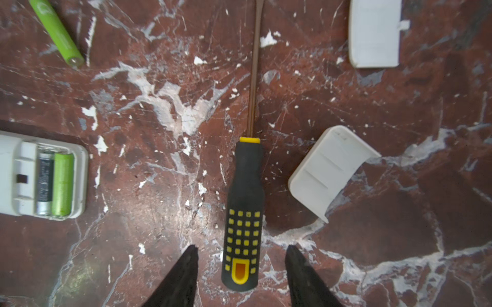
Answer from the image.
The longest measurement of the lime-green battery at (63, 183) is around 4.5 centimeters.
The lime-green battery at (63, 183) lies at roughly 12.5 centimeters from the camera.
The real-world distance between the lime-green battery at (63, 183) and the yellow-black screwdriver at (244, 212) is approximately 13.2 centimeters.
Measured from the camera, the yellow-black screwdriver at (244, 212) is 10.8 centimeters away.
